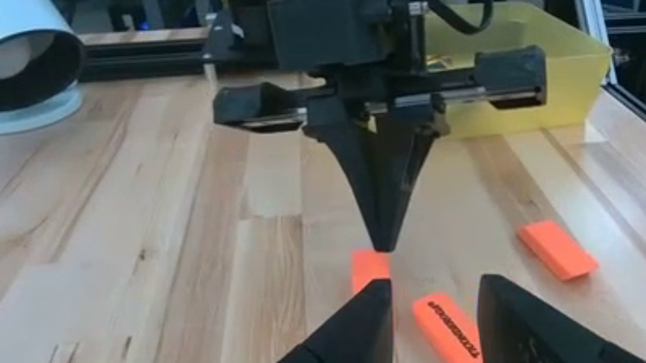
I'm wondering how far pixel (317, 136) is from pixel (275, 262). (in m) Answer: That's roughly 0.093 metres.
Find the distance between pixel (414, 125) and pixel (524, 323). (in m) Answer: Approximately 0.202 metres.
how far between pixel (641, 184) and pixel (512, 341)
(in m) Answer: Looks like 0.362 metres.
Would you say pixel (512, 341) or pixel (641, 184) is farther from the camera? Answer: Farther: pixel (641, 184)
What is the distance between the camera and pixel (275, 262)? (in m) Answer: Somewhere near 0.335 metres.
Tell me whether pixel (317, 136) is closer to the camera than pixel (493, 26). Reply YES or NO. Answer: YES.
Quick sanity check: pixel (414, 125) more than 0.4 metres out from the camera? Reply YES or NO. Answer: NO.
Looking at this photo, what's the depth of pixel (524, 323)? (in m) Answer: Close to 0.077 metres.
